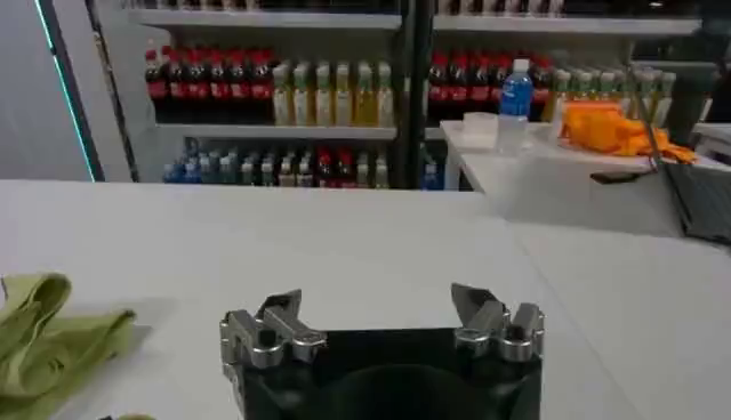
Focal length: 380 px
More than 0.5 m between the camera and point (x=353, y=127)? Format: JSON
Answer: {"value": true}
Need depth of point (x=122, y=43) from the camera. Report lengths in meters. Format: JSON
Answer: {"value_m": 1.22}
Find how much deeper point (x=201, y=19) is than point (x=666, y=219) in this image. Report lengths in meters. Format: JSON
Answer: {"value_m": 0.62}
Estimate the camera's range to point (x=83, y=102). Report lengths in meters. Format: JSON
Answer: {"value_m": 1.89}
